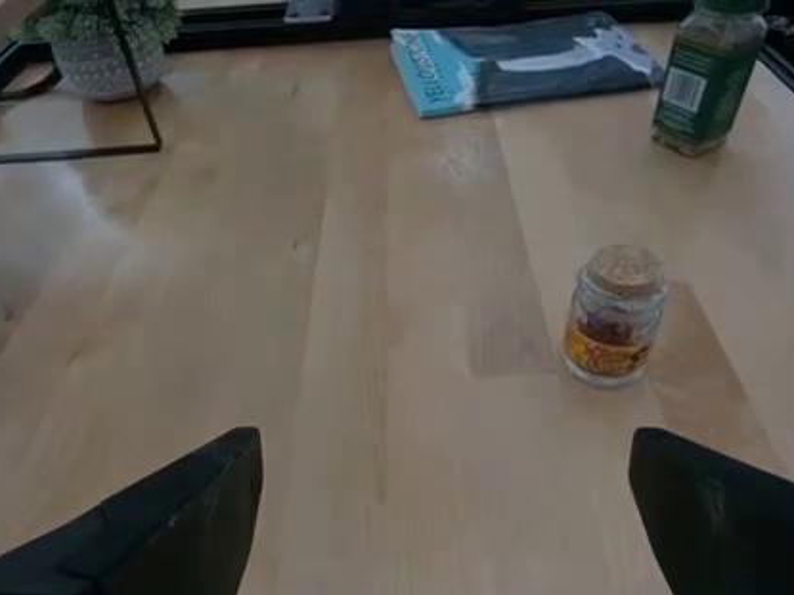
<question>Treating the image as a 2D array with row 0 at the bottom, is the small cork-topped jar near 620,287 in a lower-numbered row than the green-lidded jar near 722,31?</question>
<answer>yes</answer>
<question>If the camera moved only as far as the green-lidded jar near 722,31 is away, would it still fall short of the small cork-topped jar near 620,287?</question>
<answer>no</answer>
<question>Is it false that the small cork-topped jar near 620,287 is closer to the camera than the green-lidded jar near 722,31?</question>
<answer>no</answer>
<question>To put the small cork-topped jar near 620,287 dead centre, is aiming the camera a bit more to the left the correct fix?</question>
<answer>no</answer>
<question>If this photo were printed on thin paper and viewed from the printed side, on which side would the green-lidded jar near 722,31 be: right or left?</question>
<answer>right</answer>
